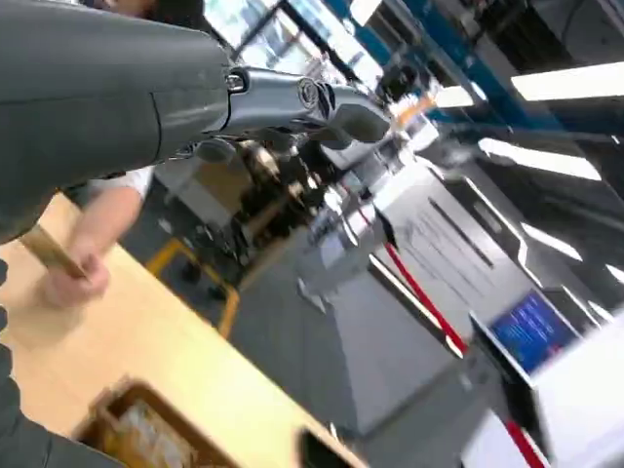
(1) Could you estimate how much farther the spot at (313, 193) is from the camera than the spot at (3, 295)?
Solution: 175.3 cm.
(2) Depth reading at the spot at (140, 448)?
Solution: 26.4 cm.
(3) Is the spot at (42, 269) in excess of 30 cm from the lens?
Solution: Yes.
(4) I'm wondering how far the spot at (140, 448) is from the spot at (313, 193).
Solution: 194.3 cm.
